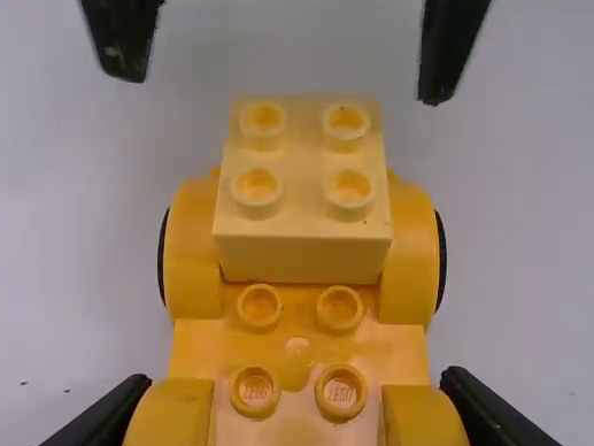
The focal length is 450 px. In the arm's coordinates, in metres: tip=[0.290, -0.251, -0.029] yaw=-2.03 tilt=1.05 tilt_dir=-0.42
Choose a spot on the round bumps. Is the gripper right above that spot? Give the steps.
Round bumps: at (341, 393)
Spot straight below the gripper: (295, 397)
Offset right in the image ≈ 0.010 m
Offset up in the image ≈ -0.002 m
Image right, in the arm's axes = (cos(yaw), sin(yaw)) = (cos(-2.03), sin(-2.03)) = (-0.443, -0.896)
Image up, in the arm's axes = (-sin(yaw), cos(yaw)) = (0.896, -0.443)
Move = offset right × image right + offset up × image up = 0.010 × (-0.443, -0.896) + (-0.002) × (0.896, -0.443) = (-0.006, -0.008) m
Goal = tip + move = (0.290, -0.251) + (-0.006, -0.008) = (0.284, -0.259) m
Distance to move = √((-0.006)² + (-0.008)²) = 0.010 m
Lined up (within 0.02 m)? 0.010 < 0.02, so yes
